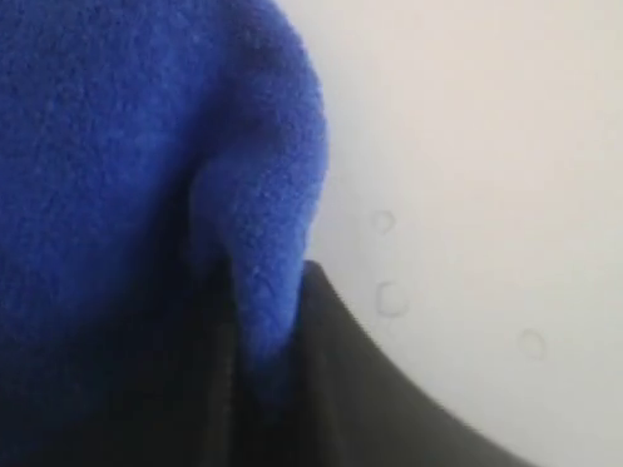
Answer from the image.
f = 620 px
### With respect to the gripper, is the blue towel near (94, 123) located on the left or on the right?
left

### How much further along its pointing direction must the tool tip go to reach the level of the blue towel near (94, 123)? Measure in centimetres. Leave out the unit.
0.6

